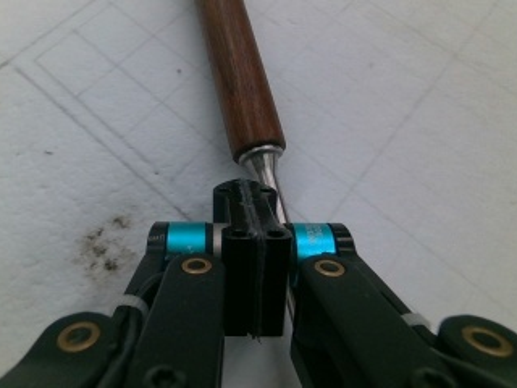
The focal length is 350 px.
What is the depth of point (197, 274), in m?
0.07
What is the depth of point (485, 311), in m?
0.11
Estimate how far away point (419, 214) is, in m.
0.12
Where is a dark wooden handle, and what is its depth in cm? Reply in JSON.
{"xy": [247, 105], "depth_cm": 10.3}
